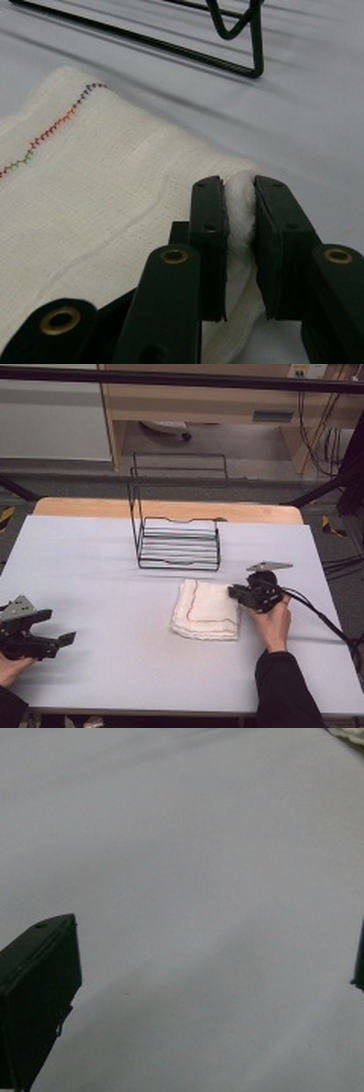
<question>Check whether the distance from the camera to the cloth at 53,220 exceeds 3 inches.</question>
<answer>yes</answer>
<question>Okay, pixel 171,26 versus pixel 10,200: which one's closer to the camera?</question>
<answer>I'd say pixel 10,200.</answer>
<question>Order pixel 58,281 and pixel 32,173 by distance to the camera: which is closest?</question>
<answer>Pixel 58,281 is closer.</answer>
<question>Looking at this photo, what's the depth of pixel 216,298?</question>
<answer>2.9 inches from the camera.</answer>
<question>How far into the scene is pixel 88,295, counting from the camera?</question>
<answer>About 4.1 inches from the camera.</answer>
